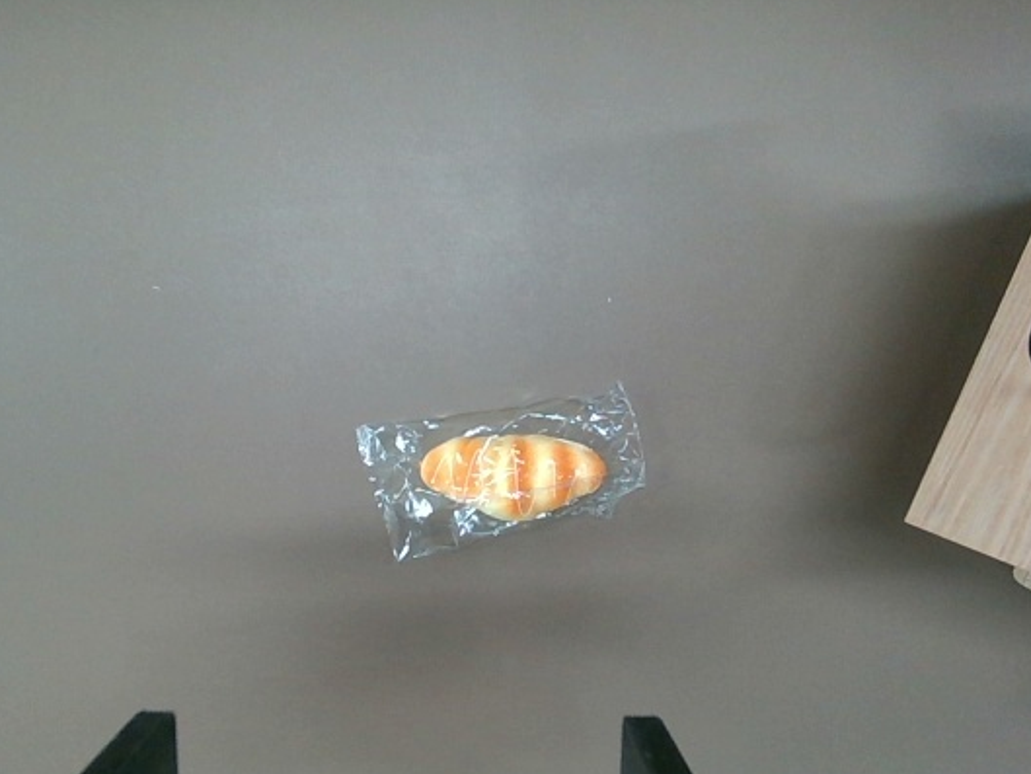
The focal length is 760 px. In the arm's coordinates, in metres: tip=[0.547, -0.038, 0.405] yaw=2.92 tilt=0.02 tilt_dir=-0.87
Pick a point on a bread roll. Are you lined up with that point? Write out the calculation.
Bread roll: pixel (515, 476)
Going straight down, the gripper lands at: (439, 436)
Gap right in the picture ≈ 0.054 m
Gap up in the picture ≈ -0.026 m
Picture right, in the arm's axes = (cos(yaw), sin(yaw)) = (cos(2.92), sin(2.92)) = (-0.976, 0.220)
Picture up, in the arm's axes = (-sin(yaw), cos(yaw)) = (-0.220, -0.976)
Move = gap right × picture right + gap up × picture up = 0.054 × (-0.976, 0.220) + (-0.026) × (-0.220, -0.976) = (-0.047, 0.037) m
Target = tip + move = (0.547, -0.038) + (-0.047, 0.037) = (0.500, -0.001) m
Length of the move = √((-0.047)² + 0.037²) = 0.060 m
Lined up (within 0.02 m)? 0.060 ≥ 0.02, so no
